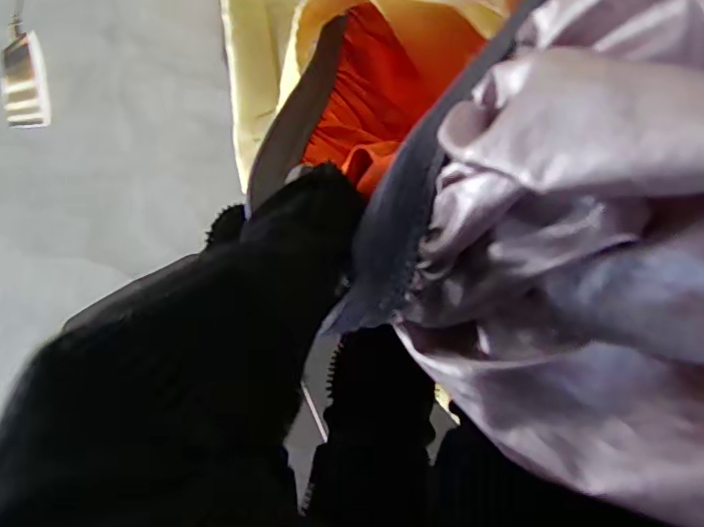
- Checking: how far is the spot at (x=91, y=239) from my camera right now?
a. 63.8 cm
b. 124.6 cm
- a
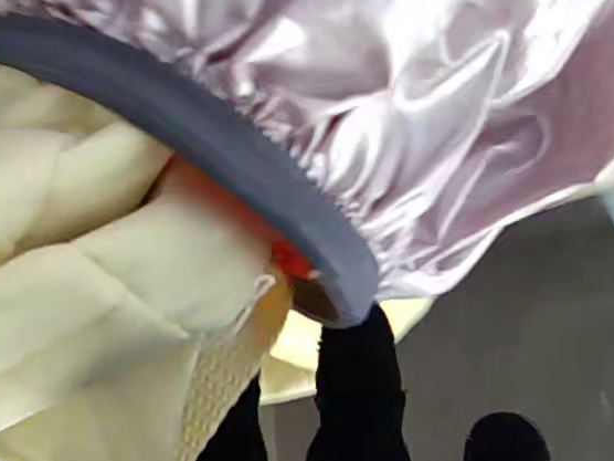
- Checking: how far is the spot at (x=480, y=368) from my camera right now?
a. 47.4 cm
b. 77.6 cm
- a
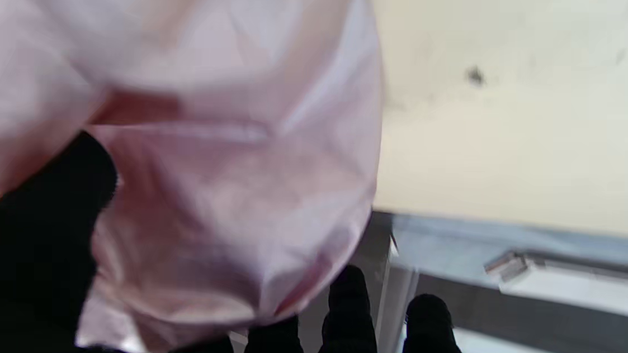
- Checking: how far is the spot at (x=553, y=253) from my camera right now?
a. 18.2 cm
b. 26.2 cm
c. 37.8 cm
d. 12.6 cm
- c
